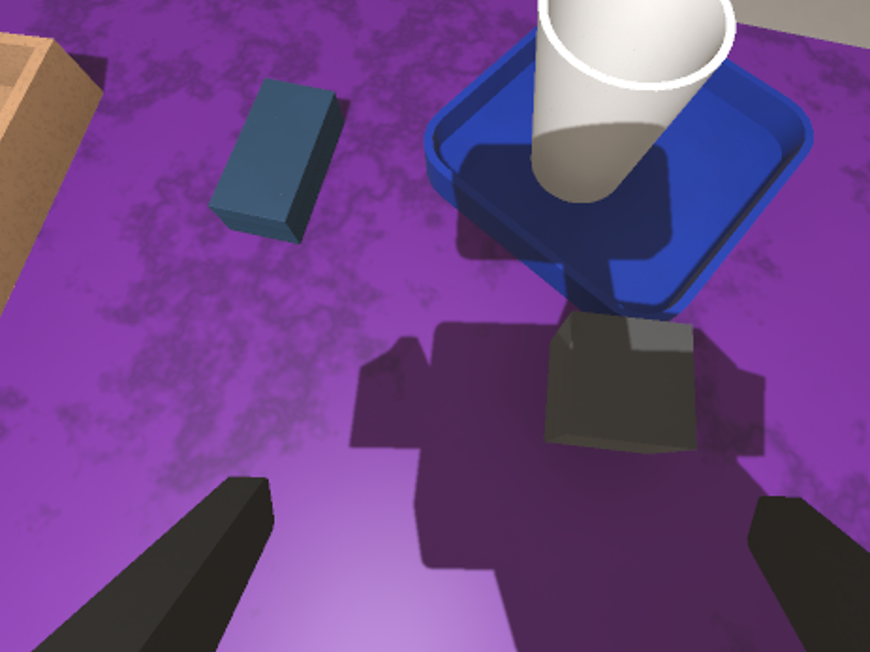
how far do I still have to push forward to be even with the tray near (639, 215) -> 16.5 cm.
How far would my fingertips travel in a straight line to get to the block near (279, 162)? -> 18.4 cm.
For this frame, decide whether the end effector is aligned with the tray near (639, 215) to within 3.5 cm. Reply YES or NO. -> NO.
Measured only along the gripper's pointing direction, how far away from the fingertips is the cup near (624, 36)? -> 15.7 cm.
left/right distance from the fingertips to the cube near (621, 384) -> Right 4.2 cm.
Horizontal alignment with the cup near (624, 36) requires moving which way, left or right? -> Right.
